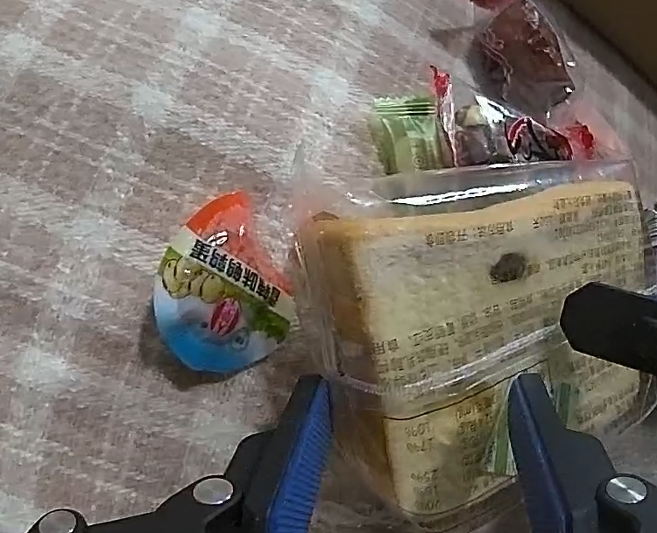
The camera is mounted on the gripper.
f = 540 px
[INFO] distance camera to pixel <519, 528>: 0.165 metres
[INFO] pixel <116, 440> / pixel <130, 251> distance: 0.049 metres
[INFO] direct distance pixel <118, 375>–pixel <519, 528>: 0.140 metres
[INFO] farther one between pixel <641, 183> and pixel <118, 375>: Pixel <641, 183>
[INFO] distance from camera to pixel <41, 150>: 0.134 metres
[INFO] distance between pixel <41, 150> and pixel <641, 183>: 0.263 metres
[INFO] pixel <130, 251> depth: 0.139 metres
